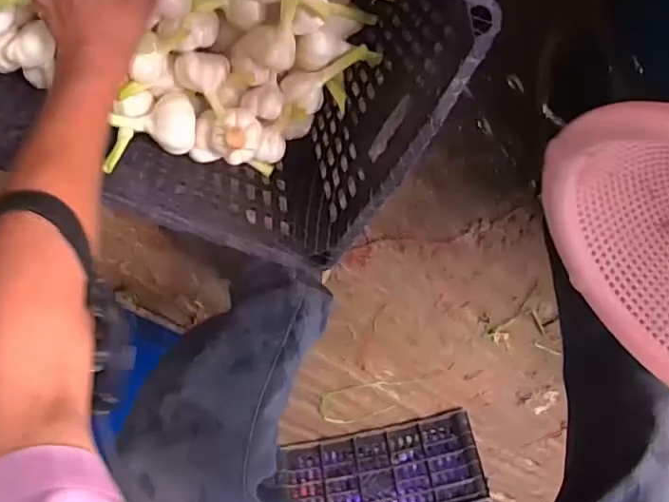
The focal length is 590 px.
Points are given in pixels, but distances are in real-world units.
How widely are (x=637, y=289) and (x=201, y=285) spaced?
644 millimetres

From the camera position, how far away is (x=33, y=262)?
25.8 cm

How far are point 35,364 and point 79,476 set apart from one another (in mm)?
64

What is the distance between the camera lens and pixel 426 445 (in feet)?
3.787

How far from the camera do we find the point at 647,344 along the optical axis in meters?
0.342

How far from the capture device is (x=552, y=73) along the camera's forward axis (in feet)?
2.246

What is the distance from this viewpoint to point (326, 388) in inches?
42.29

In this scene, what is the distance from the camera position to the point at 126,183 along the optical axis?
481mm

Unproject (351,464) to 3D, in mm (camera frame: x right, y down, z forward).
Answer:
(44, 440, 1156)

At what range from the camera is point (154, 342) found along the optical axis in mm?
808

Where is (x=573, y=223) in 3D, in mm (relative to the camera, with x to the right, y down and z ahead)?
(140, -13, 322)

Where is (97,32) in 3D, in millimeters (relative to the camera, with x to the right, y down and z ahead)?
(-159, -148, 354)

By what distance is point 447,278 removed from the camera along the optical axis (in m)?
0.924

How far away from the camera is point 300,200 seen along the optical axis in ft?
1.881
